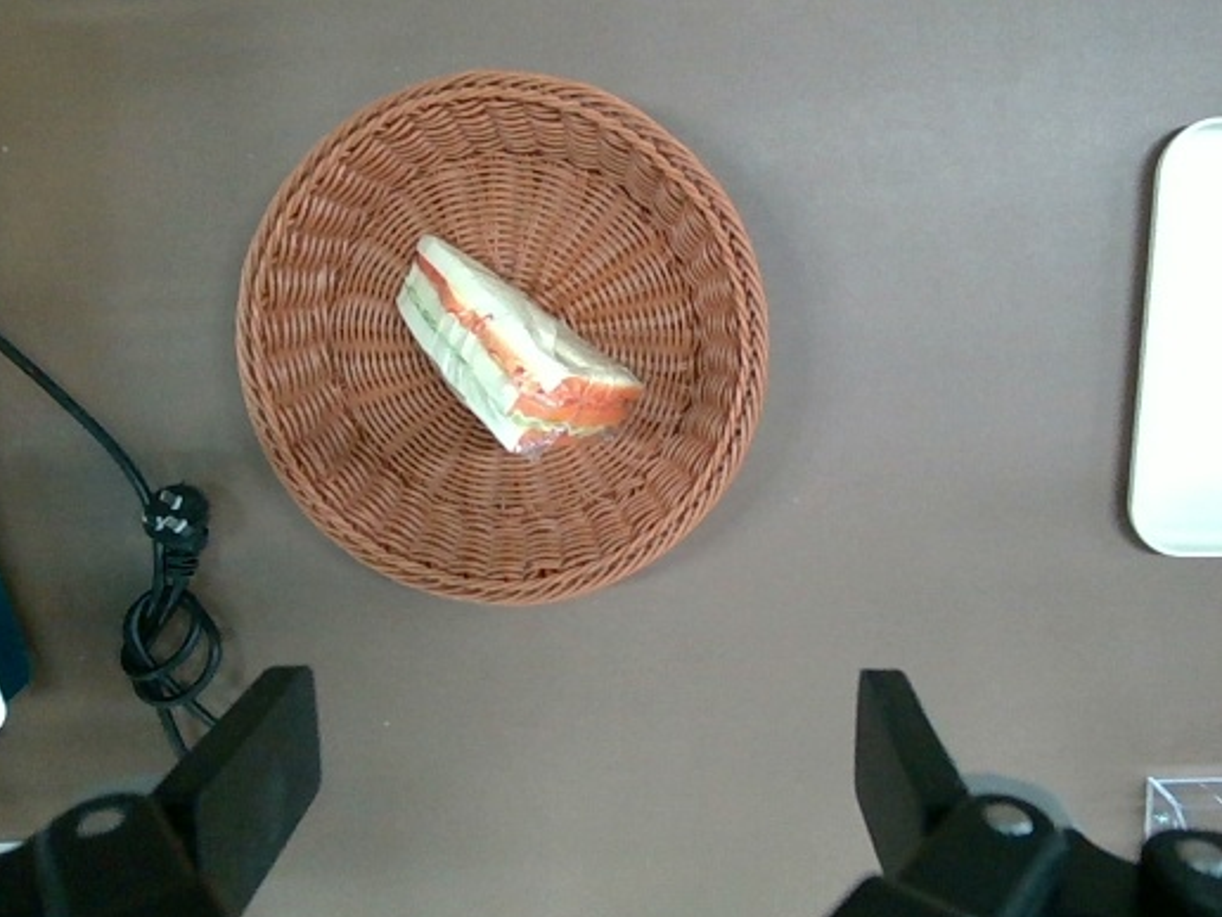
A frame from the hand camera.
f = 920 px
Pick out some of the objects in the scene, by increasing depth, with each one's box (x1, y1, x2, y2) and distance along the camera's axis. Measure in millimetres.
wrapped sandwich: [398, 235, 642, 453]; 438 mm
brown wicker basket: [237, 71, 767, 604]; 530 mm

